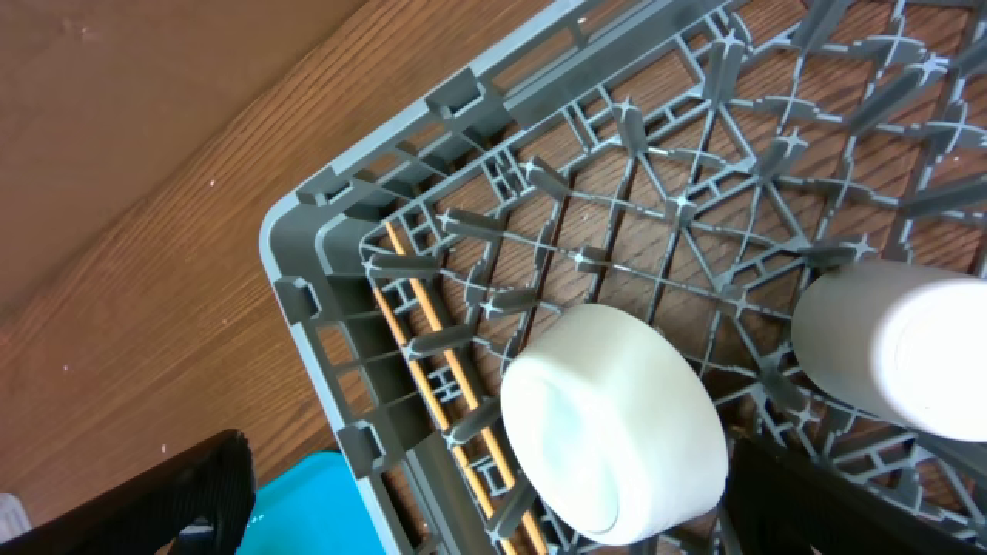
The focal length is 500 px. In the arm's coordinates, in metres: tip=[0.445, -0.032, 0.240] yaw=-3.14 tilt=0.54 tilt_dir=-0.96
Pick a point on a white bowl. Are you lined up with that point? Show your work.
White bowl: at (611, 421)
Going straight down, the gripper lands at: (587, 357)
Gap right in the image ≈ 0.011 m
Gap up in the image ≈ -0.024 m
Image right, in the arm's axes = (cos(yaw), sin(yaw)) = (cos(-3.14), sin(-3.14)) = (-1.000, -0.002)
Image up, in the arm's axes = (-sin(yaw), cos(yaw)) = (0.002, -1.000)
Move = gap right * image right + gap up * image up = 0.011 * (-1.000, -0.002) + (-0.024) * (0.002, -1.000) = (-0.011, 0.024) m
Target = tip + move = (0.445, -0.032) + (-0.011, 0.024) = (0.434, -0.008) m
Distance to move = sqrt((-0.011)^2 + 0.024^2) = 0.026 m
Lined up (within 0.02 m)? 0.026 >= 0.02, so no
